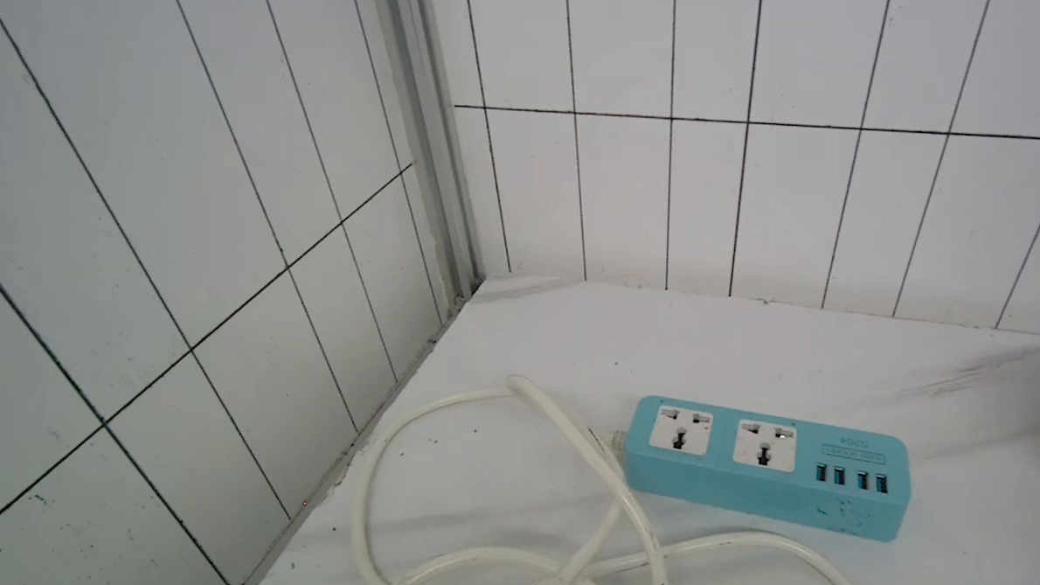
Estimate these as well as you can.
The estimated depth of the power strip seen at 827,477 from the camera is 12.5 inches.
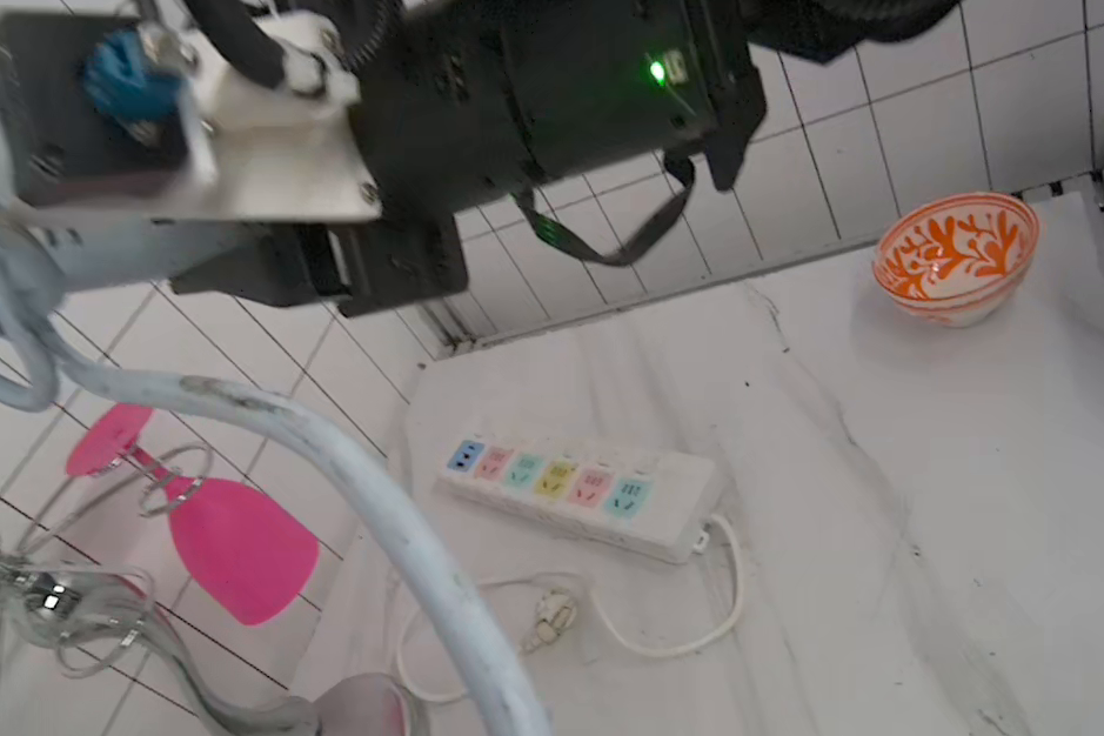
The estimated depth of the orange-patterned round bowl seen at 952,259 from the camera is 24.6 inches.
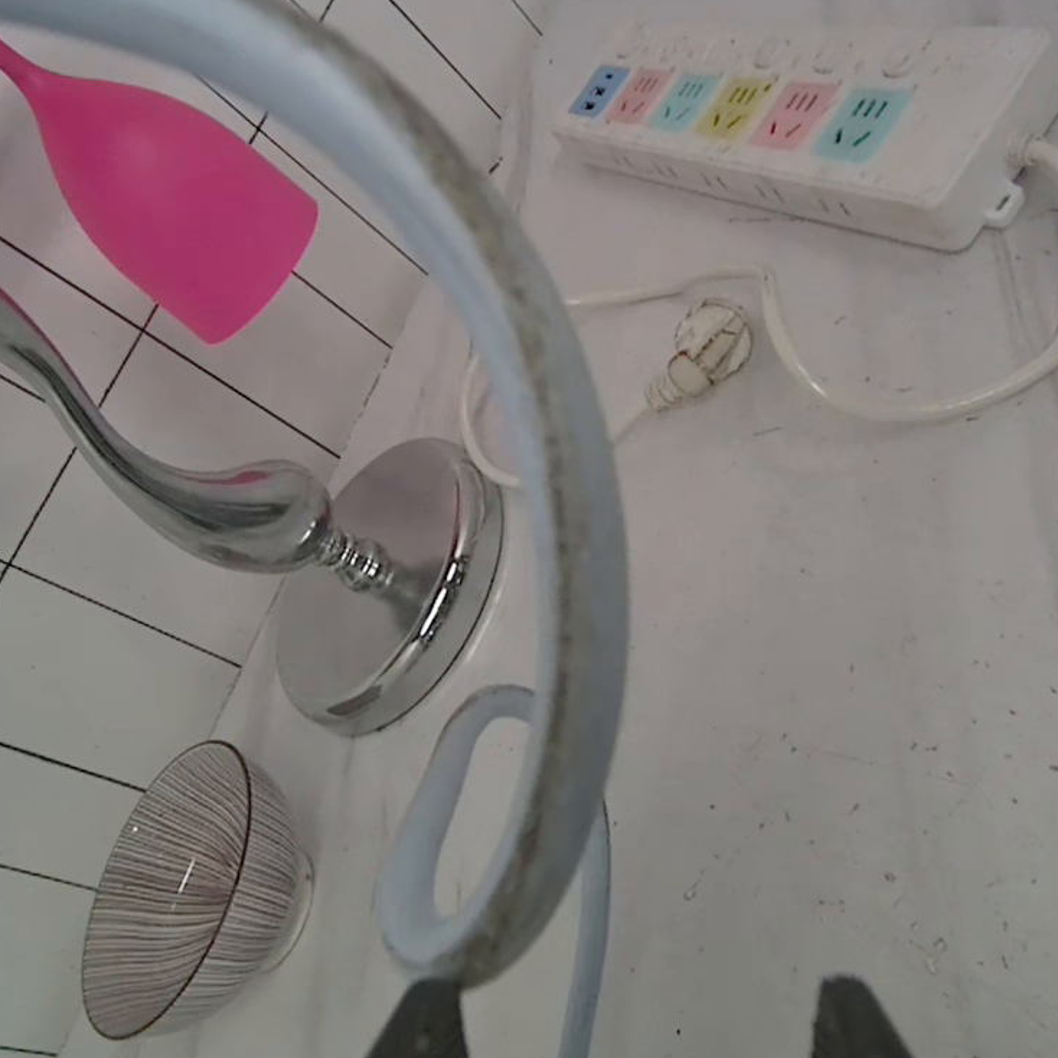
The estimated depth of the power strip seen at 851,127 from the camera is 15.1 inches.
